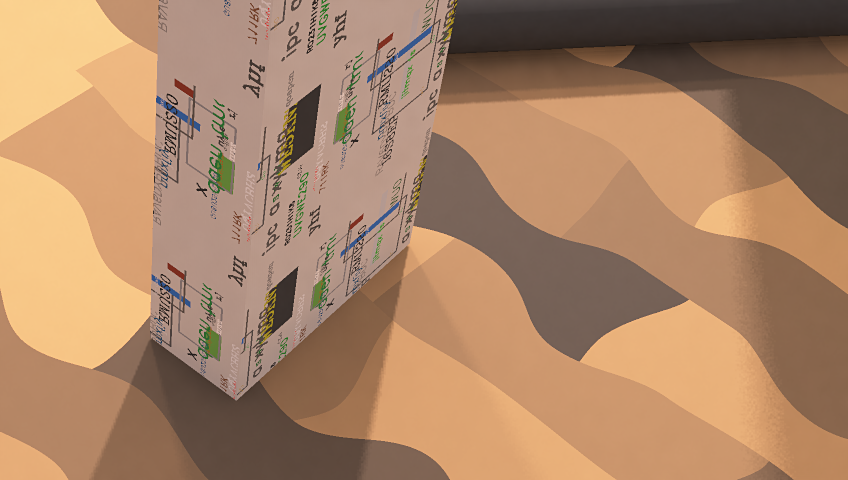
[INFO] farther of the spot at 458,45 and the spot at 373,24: The spot at 458,45.
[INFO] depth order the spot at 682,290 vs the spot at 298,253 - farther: The spot at 682,290.
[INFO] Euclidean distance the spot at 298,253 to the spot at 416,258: 7.9 cm.
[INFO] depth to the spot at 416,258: 57.6 cm.
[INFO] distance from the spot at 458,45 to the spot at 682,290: 12.4 cm.
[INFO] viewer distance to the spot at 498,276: 57.6 cm.
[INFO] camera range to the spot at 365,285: 56.5 cm.
